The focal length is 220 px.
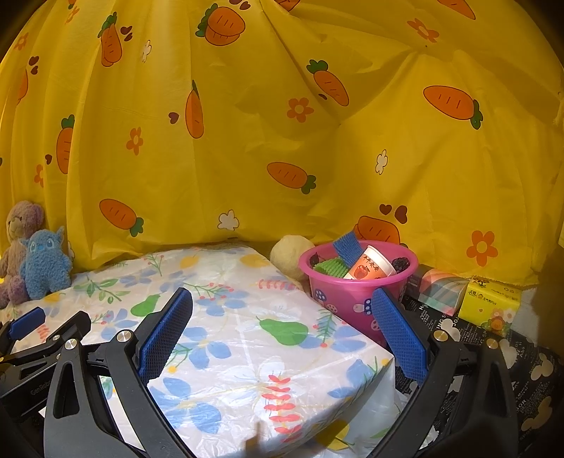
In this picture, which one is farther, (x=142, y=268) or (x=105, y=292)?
(x=142, y=268)

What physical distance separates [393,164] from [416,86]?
0.229 meters

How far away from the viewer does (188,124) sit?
463 mm

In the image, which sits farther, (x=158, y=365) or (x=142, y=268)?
(x=142, y=268)

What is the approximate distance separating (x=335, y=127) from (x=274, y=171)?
0.858 feet

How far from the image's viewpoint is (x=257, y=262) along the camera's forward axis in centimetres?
56.5

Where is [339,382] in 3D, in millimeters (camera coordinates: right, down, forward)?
(75, 192, 219)

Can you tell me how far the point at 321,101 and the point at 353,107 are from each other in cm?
10.4

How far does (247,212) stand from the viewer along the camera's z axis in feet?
2.110

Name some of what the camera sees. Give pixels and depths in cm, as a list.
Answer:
- pink plastic bucket (356, 292): 32.9 cm
- blue strip (347, 247): 40.5 cm
- floral plastic cloth (247, 338): 31.0 cm
- paper cup (370, 268): 32.9 cm

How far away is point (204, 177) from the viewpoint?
1.734ft

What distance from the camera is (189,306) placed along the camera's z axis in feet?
0.325

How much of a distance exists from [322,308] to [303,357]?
0.119 metres

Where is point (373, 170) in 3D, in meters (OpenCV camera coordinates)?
(0.271, -0.177, 0.579)

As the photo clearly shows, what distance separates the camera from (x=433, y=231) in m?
0.457

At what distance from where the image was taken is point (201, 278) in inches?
19.37

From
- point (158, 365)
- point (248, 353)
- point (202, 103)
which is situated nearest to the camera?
point (158, 365)

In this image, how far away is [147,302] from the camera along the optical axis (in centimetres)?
39.0
